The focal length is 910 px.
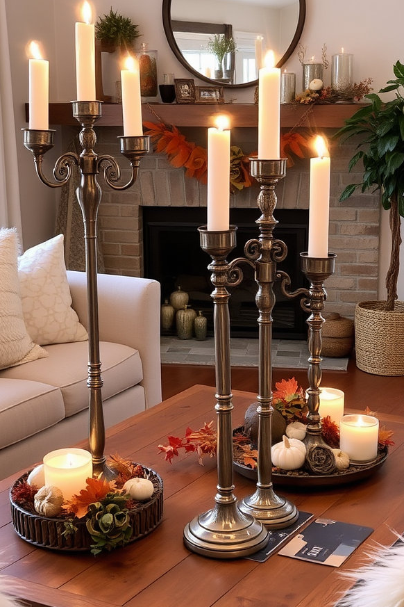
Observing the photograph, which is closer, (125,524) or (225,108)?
(125,524)

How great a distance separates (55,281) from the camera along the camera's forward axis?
3.38 metres

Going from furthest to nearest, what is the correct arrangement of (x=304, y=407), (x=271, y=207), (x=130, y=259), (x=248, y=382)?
(x=130, y=259), (x=248, y=382), (x=304, y=407), (x=271, y=207)

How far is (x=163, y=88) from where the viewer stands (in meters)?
4.86

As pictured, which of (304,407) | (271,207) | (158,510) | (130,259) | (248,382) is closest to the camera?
(271,207)

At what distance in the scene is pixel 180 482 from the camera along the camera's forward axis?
211 cm

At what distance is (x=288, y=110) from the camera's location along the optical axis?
14.9ft

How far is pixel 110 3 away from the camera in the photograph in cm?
515

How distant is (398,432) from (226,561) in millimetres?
893

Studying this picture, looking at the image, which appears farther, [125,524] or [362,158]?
[362,158]

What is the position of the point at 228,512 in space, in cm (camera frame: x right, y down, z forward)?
(5, 40, 176)

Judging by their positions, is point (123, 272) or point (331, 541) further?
point (123, 272)

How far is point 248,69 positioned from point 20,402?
2.69 meters

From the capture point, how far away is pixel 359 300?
16.0 ft

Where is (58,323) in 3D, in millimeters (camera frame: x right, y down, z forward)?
(-528, 74, 3361)

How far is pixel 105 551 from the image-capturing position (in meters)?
1.79

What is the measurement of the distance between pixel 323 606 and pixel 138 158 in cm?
92

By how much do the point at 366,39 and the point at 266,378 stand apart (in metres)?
3.35

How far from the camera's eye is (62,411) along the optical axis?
3.01 metres

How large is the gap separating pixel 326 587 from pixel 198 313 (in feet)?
12.2

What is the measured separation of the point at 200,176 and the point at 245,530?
3.38 meters

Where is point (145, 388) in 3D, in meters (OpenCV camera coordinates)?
(-0.21, 0.32, 3.47)

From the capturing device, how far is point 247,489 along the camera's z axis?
6.78 ft
